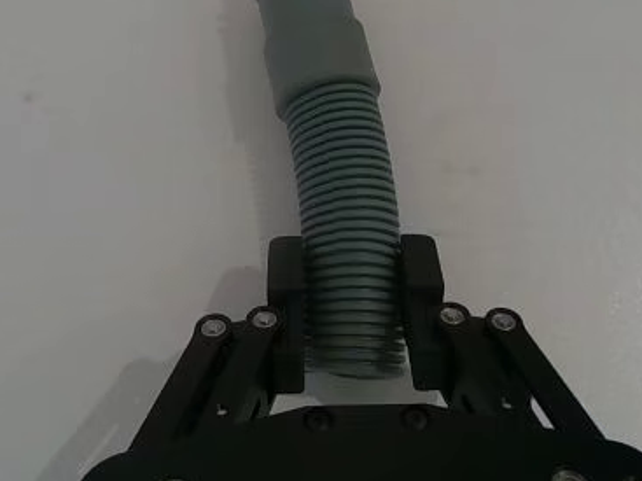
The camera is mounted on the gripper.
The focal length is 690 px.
[request] please estimate depth for point [130, 273]
[reply] Point [130, 273] sits about 0.173 metres away.
[request] How far would I have to move to get from point [6, 67] to point [551, 467] in a straight line?
[reply] Best guess: 0.166 metres.
[request] Which lies at a shorter distance from the camera: point [207, 223] or point [551, 467]?
[reply] That's point [551, 467].
[request] So how far away from us is point [6, 67] in this picture?
[reply] Maybe 0.184 metres.
[request] Let me know the depth of point [146, 137].
[reply] 0.183 metres from the camera.
[request] What's the range from the camera to point [537, 98]?
[reply] Somewhere near 0.191 metres.
[request] Tell me the distance from the camera to point [464, 111].
[reply] Roughly 0.189 metres from the viewpoint.
